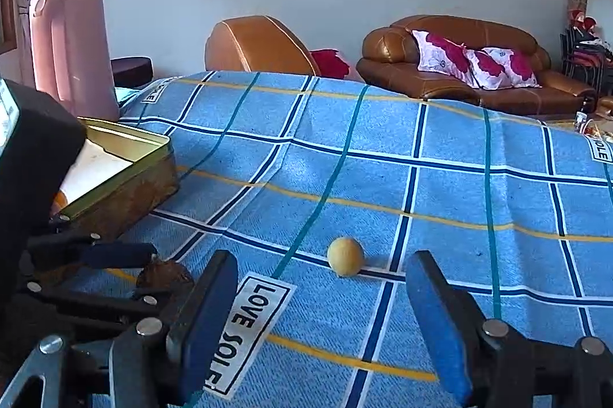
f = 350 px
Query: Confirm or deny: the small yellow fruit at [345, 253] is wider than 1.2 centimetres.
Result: Yes
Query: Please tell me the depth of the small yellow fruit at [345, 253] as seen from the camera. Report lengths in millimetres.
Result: 236
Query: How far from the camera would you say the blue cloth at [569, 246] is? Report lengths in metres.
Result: 0.254
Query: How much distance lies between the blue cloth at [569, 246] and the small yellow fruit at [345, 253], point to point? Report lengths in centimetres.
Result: 20.8
